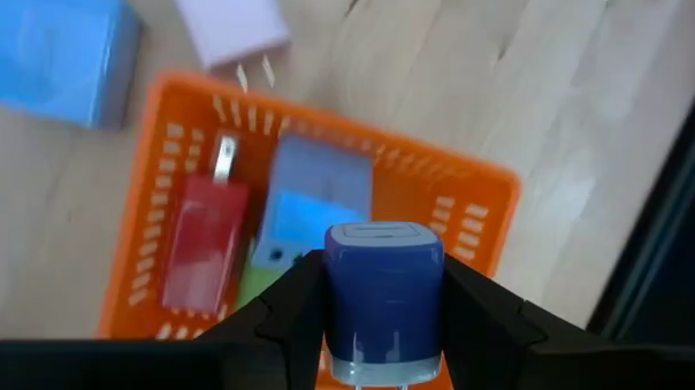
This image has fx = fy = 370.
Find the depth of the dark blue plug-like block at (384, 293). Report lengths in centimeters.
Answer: I'd say 8.2 centimeters.
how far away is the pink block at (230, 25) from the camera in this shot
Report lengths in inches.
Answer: Approximately 6.2 inches.
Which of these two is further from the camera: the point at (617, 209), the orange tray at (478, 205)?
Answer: That's the point at (617, 209).
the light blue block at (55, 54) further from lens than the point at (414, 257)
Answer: yes
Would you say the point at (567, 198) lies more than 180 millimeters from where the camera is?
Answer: yes
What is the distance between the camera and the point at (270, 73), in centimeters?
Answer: 18.8 centimeters or so.
